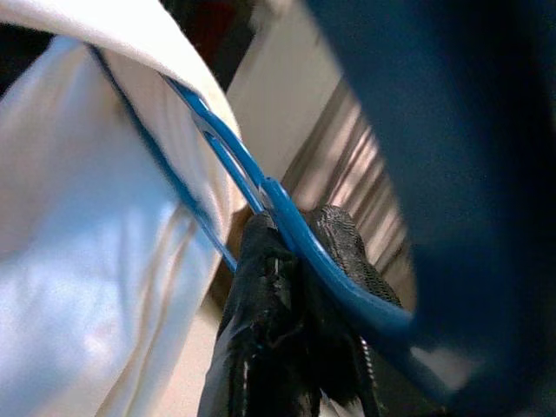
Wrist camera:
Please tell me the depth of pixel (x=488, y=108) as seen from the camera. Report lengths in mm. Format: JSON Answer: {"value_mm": 49}
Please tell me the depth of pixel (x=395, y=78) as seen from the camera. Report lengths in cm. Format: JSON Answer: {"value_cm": 5.7}
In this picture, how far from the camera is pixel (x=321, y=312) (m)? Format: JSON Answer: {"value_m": 0.062}
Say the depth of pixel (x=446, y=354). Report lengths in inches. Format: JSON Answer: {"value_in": 2.4}
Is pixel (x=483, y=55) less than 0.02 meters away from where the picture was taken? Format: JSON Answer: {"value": false}
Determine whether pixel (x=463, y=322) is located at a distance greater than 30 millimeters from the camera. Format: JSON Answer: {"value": true}
